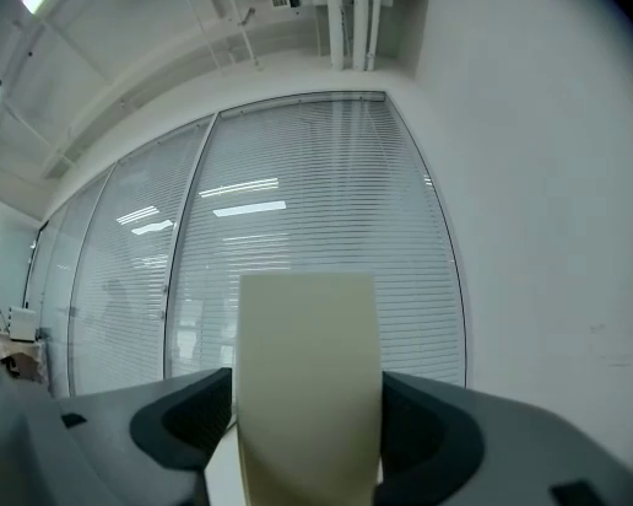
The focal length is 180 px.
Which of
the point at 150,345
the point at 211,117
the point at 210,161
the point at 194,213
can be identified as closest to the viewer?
the point at 150,345

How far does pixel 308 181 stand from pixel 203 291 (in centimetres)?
60.2

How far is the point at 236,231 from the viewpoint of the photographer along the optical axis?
68.6 centimetres

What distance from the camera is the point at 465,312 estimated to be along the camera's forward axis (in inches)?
20.52

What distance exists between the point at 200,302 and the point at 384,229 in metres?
0.721

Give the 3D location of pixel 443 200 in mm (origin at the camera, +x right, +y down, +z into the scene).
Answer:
(499, -213, 670)

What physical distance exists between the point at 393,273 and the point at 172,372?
885 millimetres

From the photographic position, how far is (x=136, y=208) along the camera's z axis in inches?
32.19

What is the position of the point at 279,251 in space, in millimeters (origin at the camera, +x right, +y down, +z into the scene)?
(-131, -8, 644)

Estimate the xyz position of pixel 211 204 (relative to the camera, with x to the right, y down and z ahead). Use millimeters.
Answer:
(-461, -228, 751)

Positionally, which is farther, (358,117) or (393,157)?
(358,117)

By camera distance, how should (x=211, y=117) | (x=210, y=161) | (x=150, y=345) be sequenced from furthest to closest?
1. (x=211, y=117)
2. (x=210, y=161)
3. (x=150, y=345)

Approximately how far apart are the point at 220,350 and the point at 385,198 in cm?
81.8

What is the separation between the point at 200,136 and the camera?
0.982 meters

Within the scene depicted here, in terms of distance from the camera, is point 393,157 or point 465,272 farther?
point 393,157

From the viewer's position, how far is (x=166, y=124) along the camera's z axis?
3.774 feet

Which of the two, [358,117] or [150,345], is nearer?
[150,345]

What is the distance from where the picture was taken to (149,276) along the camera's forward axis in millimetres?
636

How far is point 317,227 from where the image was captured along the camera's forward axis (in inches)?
26.35

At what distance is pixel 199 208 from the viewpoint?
0.750 meters

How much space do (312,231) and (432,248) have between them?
430 mm

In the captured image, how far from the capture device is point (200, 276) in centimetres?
62.7

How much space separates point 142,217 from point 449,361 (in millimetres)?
1517
